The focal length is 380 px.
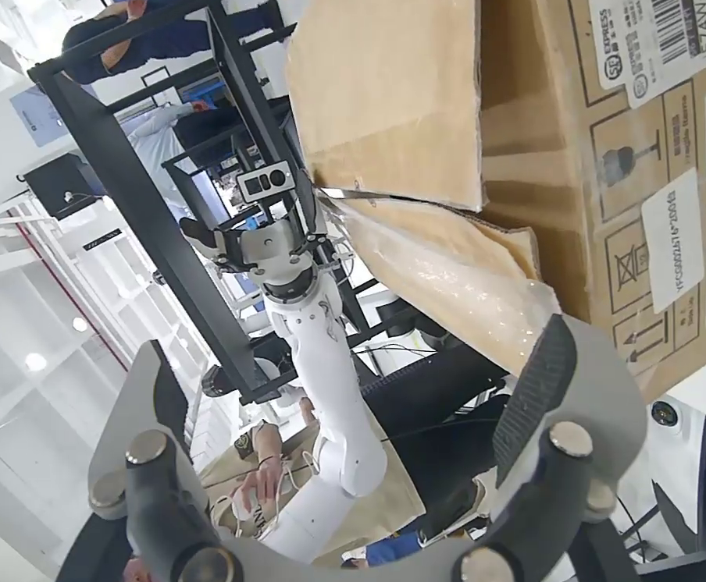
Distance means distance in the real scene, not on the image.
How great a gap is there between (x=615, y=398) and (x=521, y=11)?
107 mm

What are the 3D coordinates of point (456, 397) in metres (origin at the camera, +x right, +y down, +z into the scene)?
(0.259, 0.284, 0.936)

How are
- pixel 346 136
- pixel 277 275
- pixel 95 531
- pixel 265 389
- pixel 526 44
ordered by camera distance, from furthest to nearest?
pixel 265 389
pixel 277 275
pixel 346 136
pixel 526 44
pixel 95 531

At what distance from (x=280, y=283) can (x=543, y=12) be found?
371 millimetres

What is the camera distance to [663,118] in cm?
12.0

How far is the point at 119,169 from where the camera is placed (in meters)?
0.796

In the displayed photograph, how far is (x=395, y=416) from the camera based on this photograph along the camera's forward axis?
905 millimetres

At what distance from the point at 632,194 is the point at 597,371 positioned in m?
0.081

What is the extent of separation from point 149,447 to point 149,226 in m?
0.820

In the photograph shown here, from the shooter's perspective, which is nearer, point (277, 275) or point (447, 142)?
point (447, 142)

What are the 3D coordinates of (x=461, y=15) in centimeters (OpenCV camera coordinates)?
(3.1, -7.9, 10.6)

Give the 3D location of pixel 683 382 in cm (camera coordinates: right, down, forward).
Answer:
(27.8, 7.9, 29.2)

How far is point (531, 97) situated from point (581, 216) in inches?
1.67

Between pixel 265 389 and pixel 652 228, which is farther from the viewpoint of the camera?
pixel 265 389

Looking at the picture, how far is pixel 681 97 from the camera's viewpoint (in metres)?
0.119

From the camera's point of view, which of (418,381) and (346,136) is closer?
(346,136)

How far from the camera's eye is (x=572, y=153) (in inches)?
4.49

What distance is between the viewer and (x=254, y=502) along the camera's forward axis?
84.7cm

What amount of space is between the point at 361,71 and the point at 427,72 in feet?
0.214

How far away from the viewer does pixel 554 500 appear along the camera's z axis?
64 mm

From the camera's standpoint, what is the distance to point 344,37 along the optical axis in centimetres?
19.2

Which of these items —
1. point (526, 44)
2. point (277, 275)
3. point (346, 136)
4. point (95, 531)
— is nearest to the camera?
point (95, 531)

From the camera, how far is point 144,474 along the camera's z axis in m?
0.072
